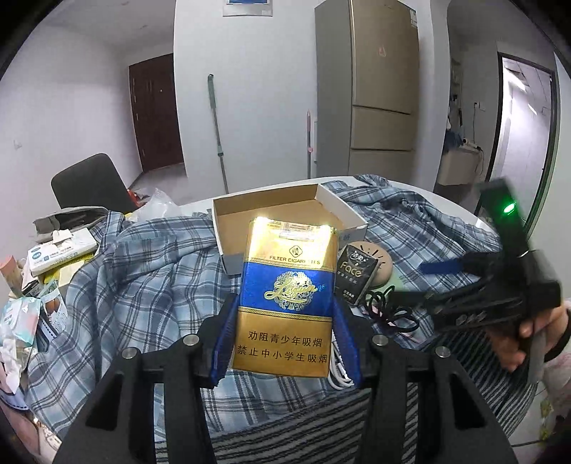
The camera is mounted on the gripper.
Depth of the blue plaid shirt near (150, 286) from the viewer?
I'd estimate 0.263 meters.

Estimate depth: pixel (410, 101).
Looks like 0.979 meters.

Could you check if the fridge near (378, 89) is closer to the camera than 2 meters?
Yes

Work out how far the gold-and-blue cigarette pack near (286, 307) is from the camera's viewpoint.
Roughly 0.107 meters.

